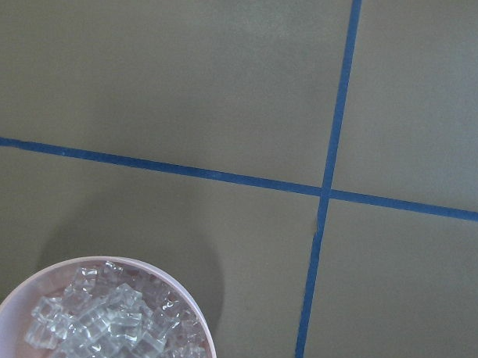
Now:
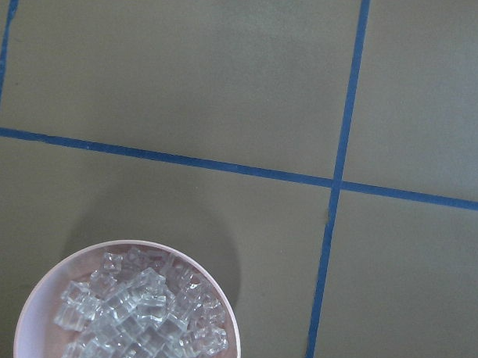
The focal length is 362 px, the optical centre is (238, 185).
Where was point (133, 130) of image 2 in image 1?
[111, 136]
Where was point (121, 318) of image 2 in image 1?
[95, 337]
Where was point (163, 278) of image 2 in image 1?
[140, 294]
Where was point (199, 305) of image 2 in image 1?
[176, 323]
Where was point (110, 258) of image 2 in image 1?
[84, 273]
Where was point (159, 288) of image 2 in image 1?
[135, 304]
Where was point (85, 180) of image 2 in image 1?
[61, 189]
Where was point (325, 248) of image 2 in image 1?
[314, 260]
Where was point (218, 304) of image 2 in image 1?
[198, 322]
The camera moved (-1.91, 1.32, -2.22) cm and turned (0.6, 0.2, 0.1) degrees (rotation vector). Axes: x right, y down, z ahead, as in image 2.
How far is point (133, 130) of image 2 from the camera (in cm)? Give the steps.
Match in image 1: (111, 136)
Lens distortion: small
Without the rotation = (111, 136) rotated by (-0.6, -0.2, -0.1) degrees = (110, 140)
Parallax in x = 110 - 133 = -23 px
Pixels from centre = 110 - 238 = -128 px
Depth = (focal length · move right - pixels from centre · move ahead) / parallax = (362 · (-1.91) - (-128) · (-2.22)) / (-23) = (-691.42 - 284.16) / (-23) = -975.58 / (-23) = 42.4 cm
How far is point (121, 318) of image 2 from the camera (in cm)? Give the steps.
Match in image 1: (95, 337)
Lens distortion: small
Without the rotation = (95, 337) rotated by (-0.6, -0.2, -0.1) degrees = (93, 342)
Parallax in x = 93 - 121 = -28 px
Pixels from centre = 93 - 238 = -145 px
Depth = (focal length · move right - pixels from centre · move ahead) / parallax = (362 · (-1.91) - (-145) · (-2.22)) / (-28) = (-691.42 - 321.9) / (-28) = -1013.32 / (-28) = 36.2 cm
